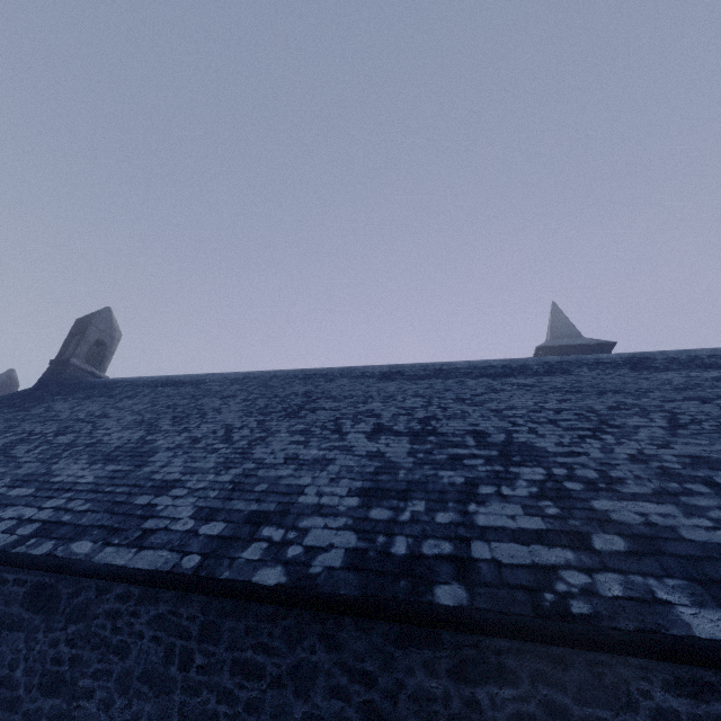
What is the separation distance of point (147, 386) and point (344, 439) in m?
10.2

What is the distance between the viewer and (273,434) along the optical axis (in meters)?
8.03

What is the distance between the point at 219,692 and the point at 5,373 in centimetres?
3376

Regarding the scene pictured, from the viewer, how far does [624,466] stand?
5457mm

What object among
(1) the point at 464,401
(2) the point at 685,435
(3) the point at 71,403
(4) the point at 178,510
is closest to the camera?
(4) the point at 178,510

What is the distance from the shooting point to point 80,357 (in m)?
16.4

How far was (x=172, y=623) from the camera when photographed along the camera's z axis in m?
4.29

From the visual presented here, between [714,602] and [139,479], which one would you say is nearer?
[714,602]

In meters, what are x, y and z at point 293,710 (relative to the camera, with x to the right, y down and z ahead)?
(-0.67, 3.49, 3.60)

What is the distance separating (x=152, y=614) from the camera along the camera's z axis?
440 cm

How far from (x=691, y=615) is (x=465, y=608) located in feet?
6.30

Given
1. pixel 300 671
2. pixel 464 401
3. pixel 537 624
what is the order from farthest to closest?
pixel 464 401 > pixel 300 671 > pixel 537 624

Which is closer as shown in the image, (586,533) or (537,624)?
(537,624)

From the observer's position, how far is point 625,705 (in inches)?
119

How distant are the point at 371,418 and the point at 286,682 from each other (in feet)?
17.0

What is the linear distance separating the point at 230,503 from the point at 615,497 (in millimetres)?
5533

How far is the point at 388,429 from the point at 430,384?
11.0 feet

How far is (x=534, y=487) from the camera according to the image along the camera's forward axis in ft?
17.0

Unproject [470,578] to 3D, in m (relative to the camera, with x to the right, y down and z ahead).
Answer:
(1.16, 2.31, 3.82)

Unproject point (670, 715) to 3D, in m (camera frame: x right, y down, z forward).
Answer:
(2.52, 2.89, 2.93)

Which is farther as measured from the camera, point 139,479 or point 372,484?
point 139,479

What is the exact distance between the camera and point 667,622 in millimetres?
3133

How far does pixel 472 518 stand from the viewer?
15.4 ft
